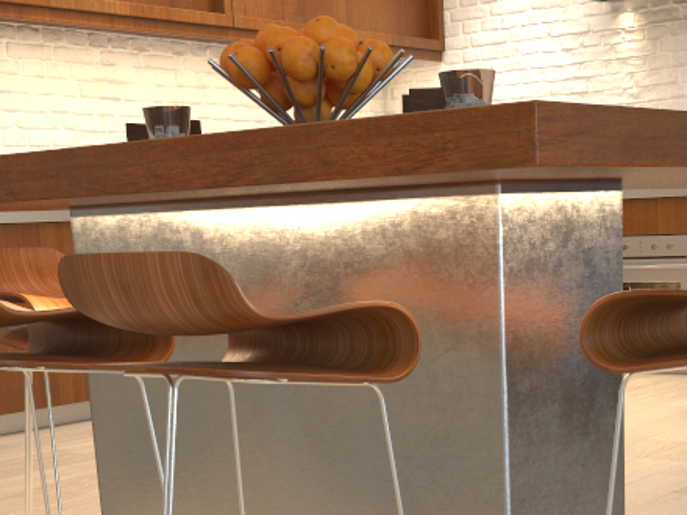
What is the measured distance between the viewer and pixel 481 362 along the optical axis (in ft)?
7.06

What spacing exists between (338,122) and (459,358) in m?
0.54

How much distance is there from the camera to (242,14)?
22.9 feet

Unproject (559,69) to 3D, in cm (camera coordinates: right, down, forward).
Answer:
(117, -99, 766)

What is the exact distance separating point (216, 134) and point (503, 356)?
0.55 m

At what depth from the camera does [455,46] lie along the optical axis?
26.6 ft

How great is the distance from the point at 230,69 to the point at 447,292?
1.96ft

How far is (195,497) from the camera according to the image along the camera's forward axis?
2611 mm

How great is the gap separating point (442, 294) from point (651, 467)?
225 centimetres

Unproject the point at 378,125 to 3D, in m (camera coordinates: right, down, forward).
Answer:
(0.04, -0.16, 1.75)

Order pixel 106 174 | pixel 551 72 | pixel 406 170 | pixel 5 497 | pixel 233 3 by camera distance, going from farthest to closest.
pixel 551 72 > pixel 233 3 > pixel 5 497 > pixel 106 174 > pixel 406 170

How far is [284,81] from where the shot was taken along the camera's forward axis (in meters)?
2.45

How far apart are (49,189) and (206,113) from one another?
524 centimetres

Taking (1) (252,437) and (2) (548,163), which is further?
(1) (252,437)

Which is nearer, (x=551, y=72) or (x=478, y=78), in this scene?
(x=478, y=78)

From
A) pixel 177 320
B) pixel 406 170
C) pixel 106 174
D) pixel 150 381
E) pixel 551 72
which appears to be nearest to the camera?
pixel 406 170

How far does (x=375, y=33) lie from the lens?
7.69 meters

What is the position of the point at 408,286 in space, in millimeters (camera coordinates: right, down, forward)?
(105, 47, 2243)

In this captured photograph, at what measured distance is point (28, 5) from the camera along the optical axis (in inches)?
238

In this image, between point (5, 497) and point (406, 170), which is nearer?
point (406, 170)

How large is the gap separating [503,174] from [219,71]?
2.77 feet

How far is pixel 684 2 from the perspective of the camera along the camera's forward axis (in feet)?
23.5

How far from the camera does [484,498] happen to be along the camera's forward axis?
85.0 inches
